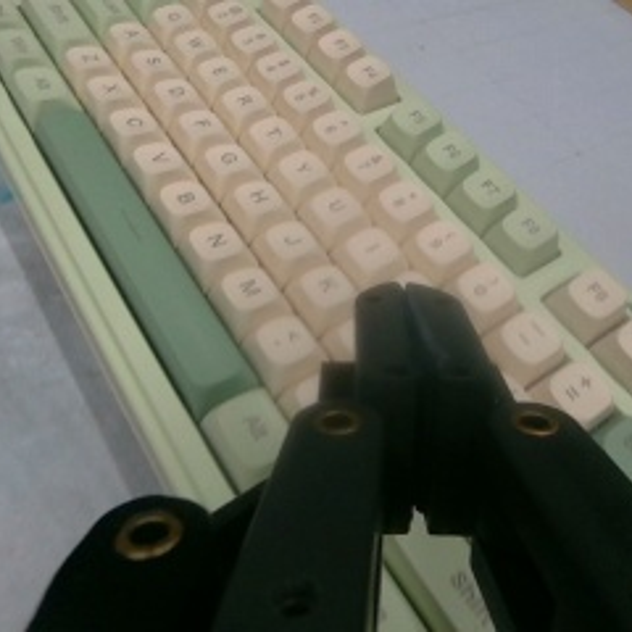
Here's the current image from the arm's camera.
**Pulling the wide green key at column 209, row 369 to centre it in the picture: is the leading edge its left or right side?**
Right

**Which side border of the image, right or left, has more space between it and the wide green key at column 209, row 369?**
Right

